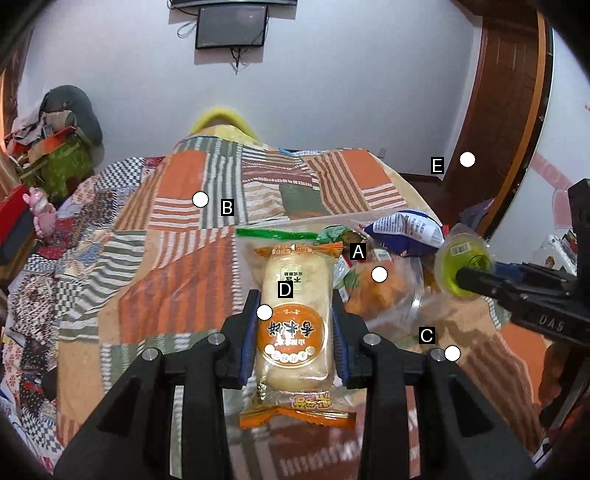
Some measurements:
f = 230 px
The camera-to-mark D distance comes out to 10 centimeters.
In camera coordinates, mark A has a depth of 17 centimeters.
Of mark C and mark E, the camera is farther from mark E.
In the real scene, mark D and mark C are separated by 24 centimeters, point to point.
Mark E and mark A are 222 centimeters apart.
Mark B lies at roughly 49 centimeters from the camera.
